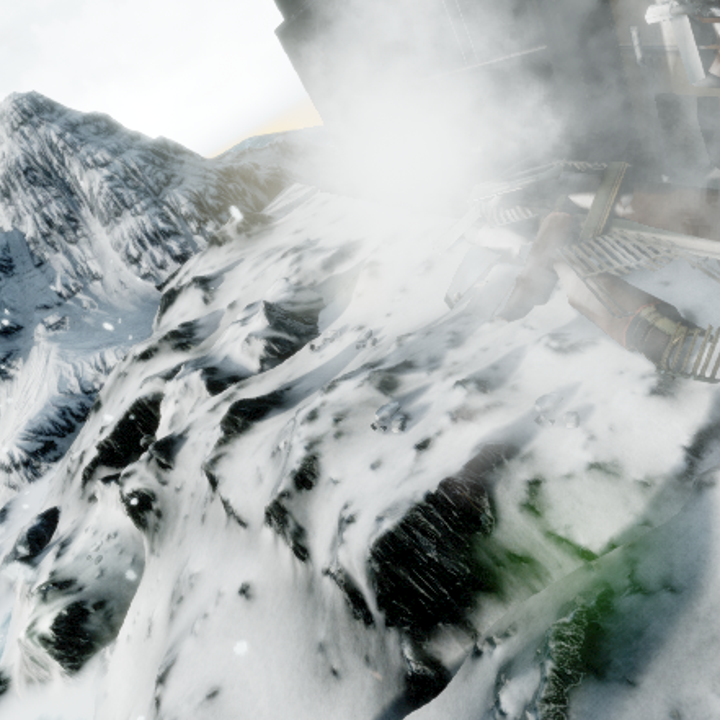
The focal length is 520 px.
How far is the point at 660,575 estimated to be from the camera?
2271mm

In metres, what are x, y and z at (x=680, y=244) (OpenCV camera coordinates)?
(2.27, -0.82, 3.46)

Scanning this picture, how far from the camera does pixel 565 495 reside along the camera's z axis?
8.87 ft

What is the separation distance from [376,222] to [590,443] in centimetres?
565

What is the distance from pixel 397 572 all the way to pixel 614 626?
1032mm

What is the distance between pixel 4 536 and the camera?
8125mm

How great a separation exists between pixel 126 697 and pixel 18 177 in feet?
41.9

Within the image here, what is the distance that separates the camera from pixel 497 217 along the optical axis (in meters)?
5.44

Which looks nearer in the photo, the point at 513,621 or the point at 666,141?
the point at 513,621

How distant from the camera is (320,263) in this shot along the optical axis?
7.39 meters

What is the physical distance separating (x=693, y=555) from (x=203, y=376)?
494 centimetres

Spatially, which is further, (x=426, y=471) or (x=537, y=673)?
(x=426, y=471)

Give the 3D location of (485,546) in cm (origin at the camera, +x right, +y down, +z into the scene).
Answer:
(68, 99, 274)

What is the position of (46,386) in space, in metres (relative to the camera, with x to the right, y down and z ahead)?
(-5.76, 0.48, 10.42)

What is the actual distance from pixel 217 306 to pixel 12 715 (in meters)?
5.45

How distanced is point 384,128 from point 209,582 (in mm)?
7047

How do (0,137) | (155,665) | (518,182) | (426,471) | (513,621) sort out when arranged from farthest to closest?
1. (0,137)
2. (518,182)
3. (155,665)
4. (426,471)
5. (513,621)

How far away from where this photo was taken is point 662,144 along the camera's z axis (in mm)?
3607

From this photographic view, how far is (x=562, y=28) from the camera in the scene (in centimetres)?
434

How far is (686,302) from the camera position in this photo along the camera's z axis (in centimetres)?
315

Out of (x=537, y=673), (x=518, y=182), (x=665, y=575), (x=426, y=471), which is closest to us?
(x=537, y=673)

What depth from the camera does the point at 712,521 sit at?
233 centimetres

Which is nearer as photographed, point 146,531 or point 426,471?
point 426,471
